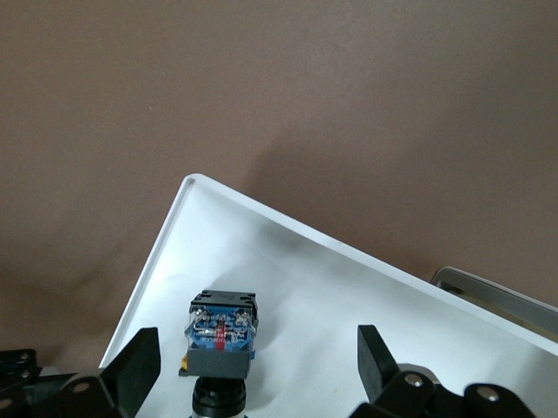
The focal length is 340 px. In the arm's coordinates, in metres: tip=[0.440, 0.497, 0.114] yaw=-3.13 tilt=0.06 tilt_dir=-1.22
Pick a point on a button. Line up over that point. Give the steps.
Button: at (222, 334)
Going straight down, the gripper lands at: (265, 299)
Gap right in the picture ≈ -0.019 m
Gap up in the picture ≈ -0.006 m
Picture right, in the arm's axes = (cos(yaw), sin(yaw)) = (cos(-3.13), sin(-3.13)) = (-1.000, -0.012)
Picture up, in the arm's axes = (-sin(yaw), cos(yaw)) = (0.012, -1.000)
Move = gap right * picture right + gap up * picture up = -0.019 * (-1.000, -0.012) + (-0.006) * (0.012, -1.000) = (0.019, 0.006) m
New position = tip + move = (0.440, 0.497) + (0.019, 0.006) = (0.459, 0.503) m
Distance to move = sqrt(0.019^2 + 0.006^2) = 0.01992 m
Already lined up (within 0.02 m)? 0.01992 < 0.02, so yes
